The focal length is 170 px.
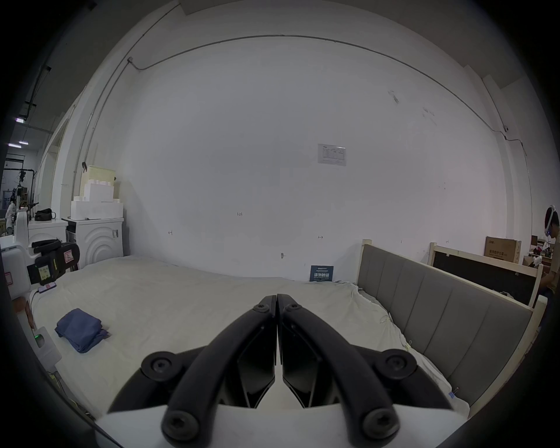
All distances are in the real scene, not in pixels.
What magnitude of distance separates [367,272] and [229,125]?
60.09 inches

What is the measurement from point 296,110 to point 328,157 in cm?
48.3

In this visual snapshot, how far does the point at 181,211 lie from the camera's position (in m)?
1.227

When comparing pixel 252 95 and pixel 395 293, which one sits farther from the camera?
pixel 252 95

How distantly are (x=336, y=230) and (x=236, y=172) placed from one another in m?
0.871

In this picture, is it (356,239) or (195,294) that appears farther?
(356,239)

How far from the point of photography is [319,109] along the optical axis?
1150 mm

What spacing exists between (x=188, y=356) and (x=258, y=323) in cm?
3.7

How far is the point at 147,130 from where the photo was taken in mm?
1206

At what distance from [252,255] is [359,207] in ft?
2.953

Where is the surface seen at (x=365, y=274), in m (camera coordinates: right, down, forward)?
(0.565, 0.329, 0.971)

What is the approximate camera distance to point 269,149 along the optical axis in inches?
46.60

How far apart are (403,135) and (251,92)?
1.461m

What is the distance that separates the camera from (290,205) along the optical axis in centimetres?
119.9

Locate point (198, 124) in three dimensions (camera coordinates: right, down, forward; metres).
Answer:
(-0.728, -0.886, 1.187)

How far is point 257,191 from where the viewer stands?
1202 millimetres

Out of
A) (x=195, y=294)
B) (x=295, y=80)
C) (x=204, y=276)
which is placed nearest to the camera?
(x=195, y=294)

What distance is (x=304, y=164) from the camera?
1182 mm

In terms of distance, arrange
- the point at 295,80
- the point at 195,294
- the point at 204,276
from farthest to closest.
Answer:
the point at 295,80
the point at 204,276
the point at 195,294

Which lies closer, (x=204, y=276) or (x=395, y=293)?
(x=395, y=293)

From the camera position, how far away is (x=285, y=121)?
1.166 m

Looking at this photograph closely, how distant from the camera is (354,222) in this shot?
1188mm

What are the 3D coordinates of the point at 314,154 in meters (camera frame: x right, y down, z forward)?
(0.259, -0.532, 1.176)
